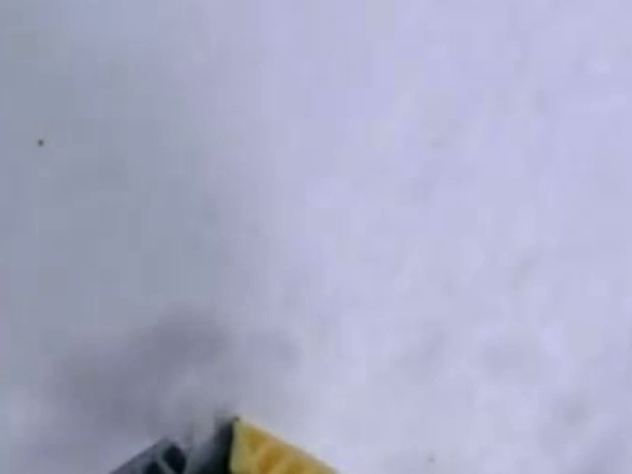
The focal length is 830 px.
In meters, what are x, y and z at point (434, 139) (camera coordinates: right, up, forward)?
(0.017, 0.014, 0.120)

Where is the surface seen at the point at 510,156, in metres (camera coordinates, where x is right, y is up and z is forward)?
(0.027, 0.011, 0.120)

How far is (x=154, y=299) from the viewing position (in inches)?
4.73

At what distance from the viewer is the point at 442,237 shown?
0.121 metres

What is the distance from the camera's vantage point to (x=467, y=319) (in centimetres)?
12.3

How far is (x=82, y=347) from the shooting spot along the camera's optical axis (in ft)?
0.395

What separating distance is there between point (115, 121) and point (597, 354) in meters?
0.077

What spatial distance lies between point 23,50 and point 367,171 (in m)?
0.050

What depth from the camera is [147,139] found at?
11.8 cm

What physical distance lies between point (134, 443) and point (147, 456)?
0.013 meters

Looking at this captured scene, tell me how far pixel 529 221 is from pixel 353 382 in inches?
1.35

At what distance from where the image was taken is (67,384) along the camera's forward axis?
0.396ft

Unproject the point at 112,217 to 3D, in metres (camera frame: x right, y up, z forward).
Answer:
(-0.029, 0.003, 0.119)

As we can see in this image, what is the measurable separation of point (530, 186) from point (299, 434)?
0.049m

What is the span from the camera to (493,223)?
0.121 metres

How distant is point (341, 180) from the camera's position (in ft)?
0.393

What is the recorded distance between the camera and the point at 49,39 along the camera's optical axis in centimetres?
11.6

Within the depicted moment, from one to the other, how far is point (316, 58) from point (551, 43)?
0.106 ft
